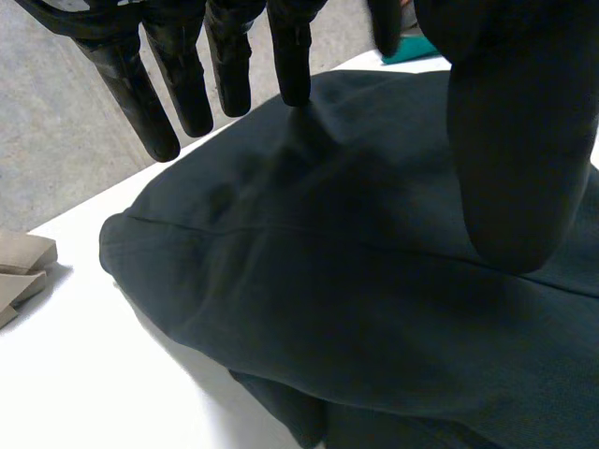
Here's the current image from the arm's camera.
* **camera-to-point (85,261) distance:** 16 in
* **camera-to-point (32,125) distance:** 24 in
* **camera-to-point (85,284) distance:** 14 in
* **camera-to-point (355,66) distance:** 32 in
